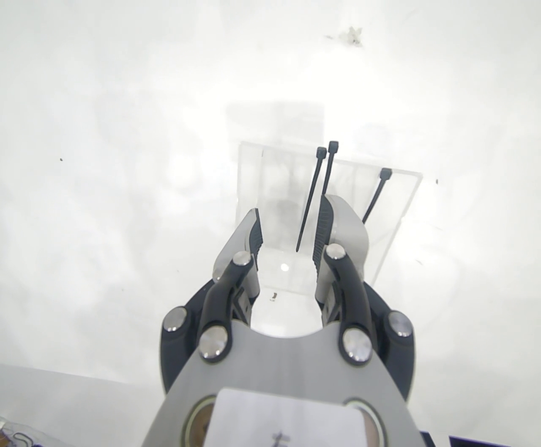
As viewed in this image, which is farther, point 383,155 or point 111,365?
point 111,365

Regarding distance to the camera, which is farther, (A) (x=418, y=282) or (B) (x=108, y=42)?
(A) (x=418, y=282)

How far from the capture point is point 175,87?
0.128 metres

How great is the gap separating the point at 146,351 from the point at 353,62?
0.369 meters

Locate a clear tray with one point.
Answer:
[396, 198]

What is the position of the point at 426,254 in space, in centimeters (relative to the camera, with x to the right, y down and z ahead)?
(11.3, 3.7, 15.3)

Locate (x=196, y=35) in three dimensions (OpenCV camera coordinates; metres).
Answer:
(-0.056, -0.107, 0.117)

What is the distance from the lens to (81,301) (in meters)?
0.217

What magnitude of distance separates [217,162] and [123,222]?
0.365 ft

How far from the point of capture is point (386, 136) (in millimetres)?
125

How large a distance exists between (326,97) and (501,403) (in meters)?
0.376

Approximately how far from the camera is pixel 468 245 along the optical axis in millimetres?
146

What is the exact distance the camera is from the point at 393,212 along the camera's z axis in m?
0.143

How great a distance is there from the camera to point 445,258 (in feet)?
0.499

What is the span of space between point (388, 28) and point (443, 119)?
6.2cm

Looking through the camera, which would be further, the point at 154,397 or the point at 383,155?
the point at 154,397

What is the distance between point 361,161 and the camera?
5.21 inches

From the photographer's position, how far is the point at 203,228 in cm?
16.6
